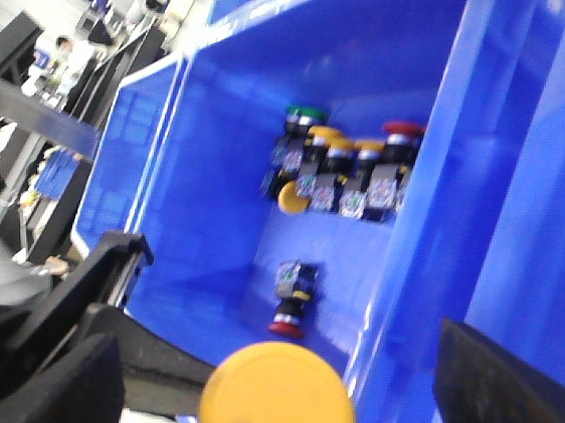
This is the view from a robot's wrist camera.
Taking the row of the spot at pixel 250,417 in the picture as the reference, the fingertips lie above it.
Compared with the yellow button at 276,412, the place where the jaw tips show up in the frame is higher.
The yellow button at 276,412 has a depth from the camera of 0.11 m.
